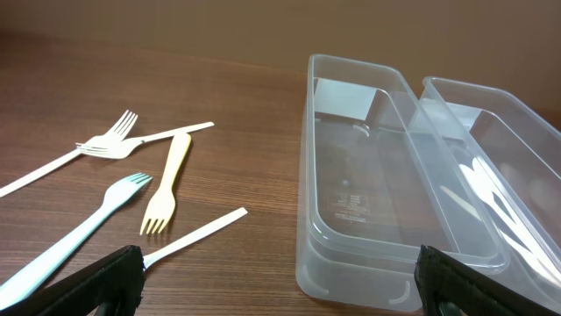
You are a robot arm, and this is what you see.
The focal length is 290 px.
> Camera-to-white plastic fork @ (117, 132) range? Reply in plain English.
Approximately 357 millimetres.
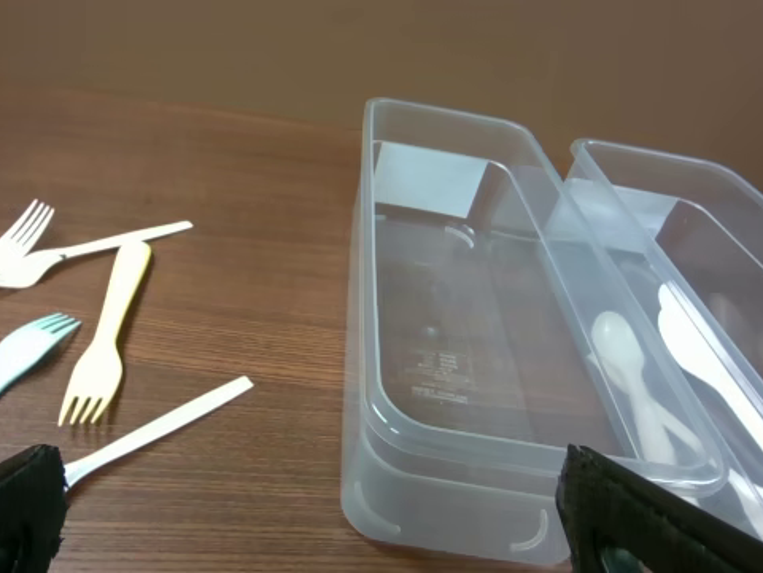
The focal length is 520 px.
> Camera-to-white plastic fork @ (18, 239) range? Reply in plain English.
Approximately 358 millimetres.
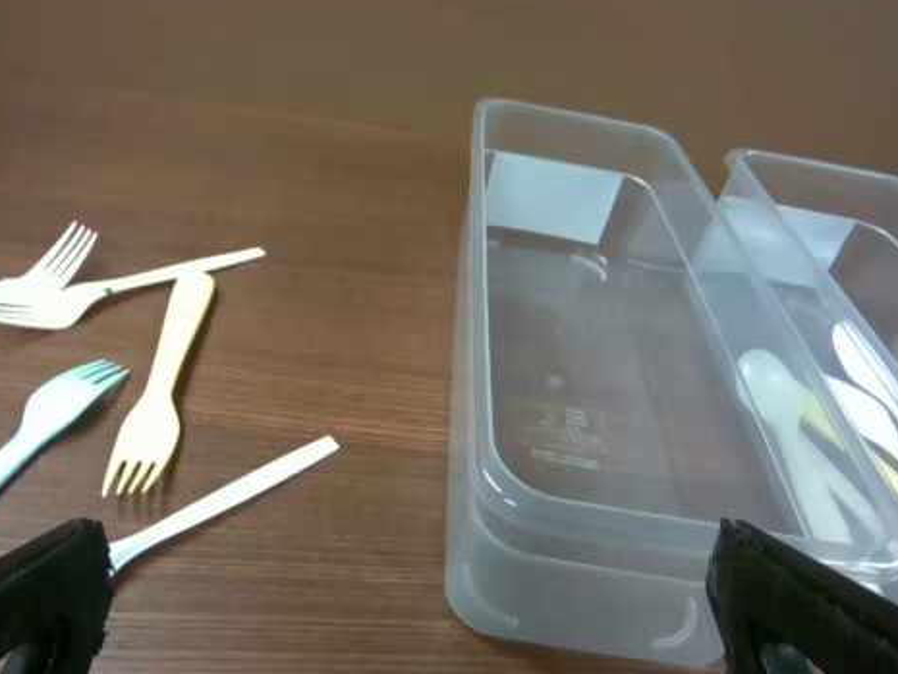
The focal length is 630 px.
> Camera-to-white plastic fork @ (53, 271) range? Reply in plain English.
Approximately 356 millimetres.
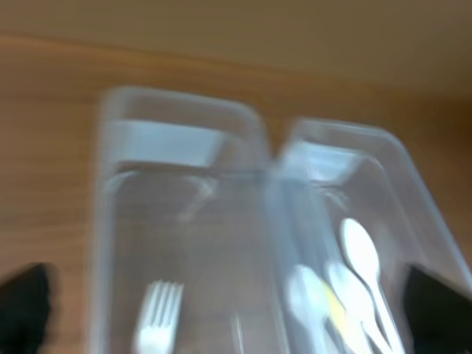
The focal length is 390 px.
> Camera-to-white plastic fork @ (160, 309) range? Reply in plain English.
Approximately 309 millimetres.
